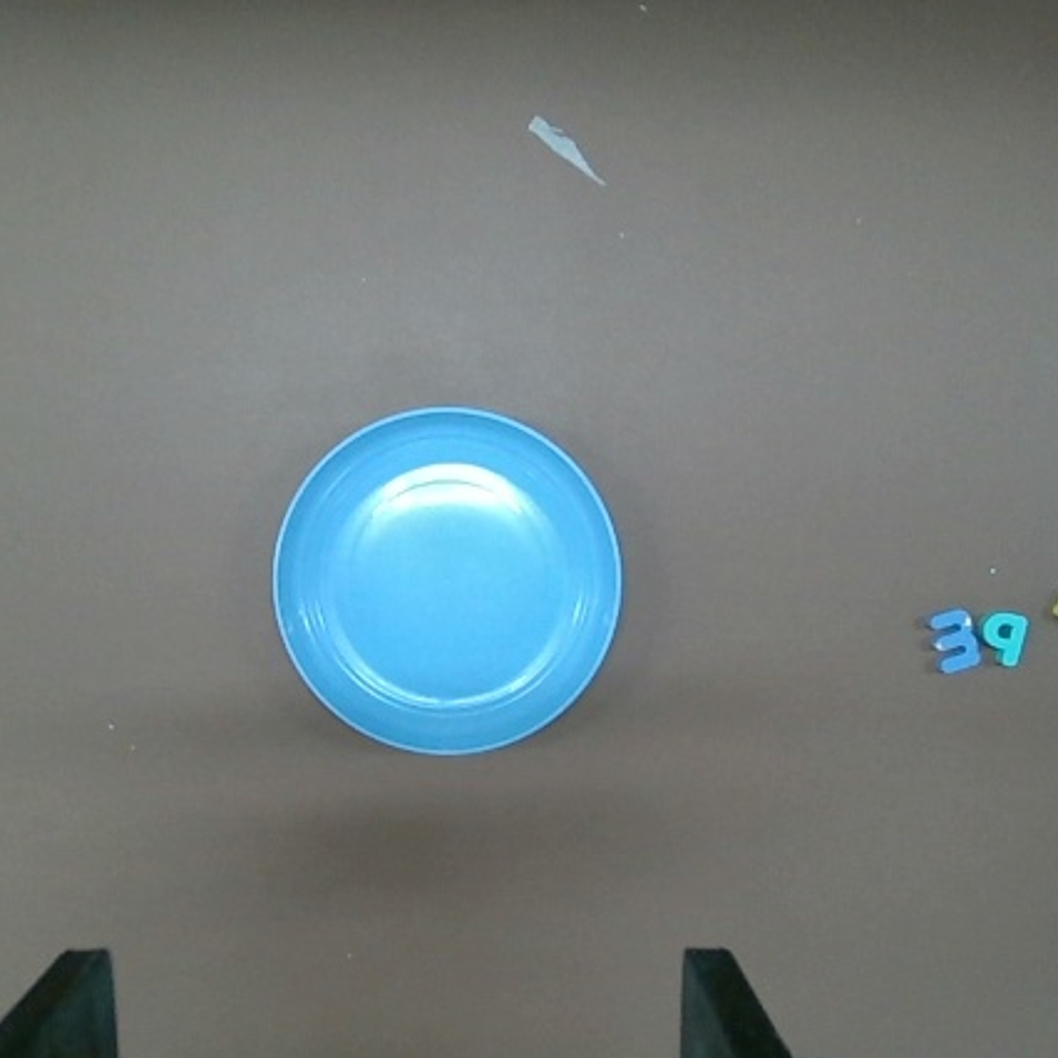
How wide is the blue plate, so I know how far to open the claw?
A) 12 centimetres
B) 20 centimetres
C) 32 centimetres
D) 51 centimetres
B)
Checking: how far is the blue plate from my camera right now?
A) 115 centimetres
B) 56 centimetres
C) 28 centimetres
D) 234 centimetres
B)
